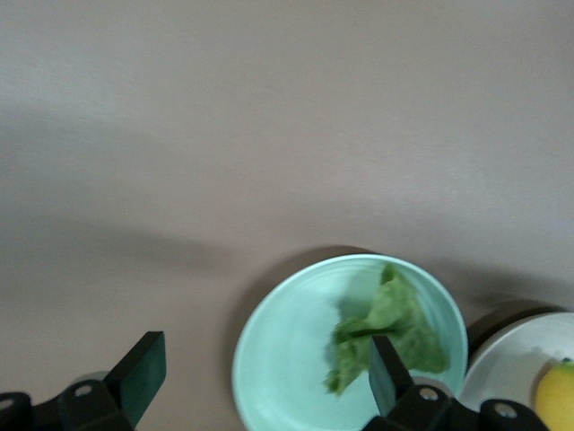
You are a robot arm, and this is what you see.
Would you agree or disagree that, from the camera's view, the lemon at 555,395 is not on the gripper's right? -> disagree
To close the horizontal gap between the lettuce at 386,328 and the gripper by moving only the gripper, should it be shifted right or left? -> right
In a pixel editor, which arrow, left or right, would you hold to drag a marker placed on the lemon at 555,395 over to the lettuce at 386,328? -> left
